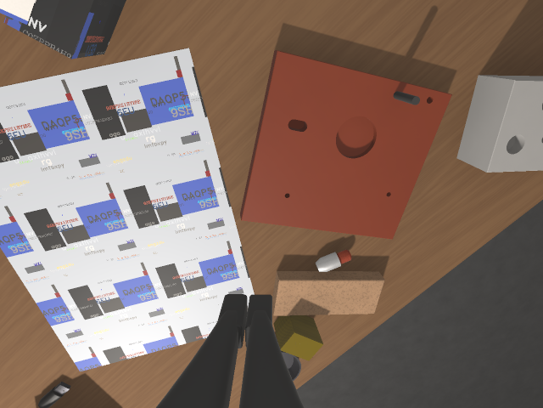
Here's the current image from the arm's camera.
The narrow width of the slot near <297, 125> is 1cm.
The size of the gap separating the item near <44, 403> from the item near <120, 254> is 2cm.
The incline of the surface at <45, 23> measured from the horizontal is 0°.
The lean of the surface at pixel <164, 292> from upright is 90°.
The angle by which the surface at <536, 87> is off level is 0°.
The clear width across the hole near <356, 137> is 4cm.
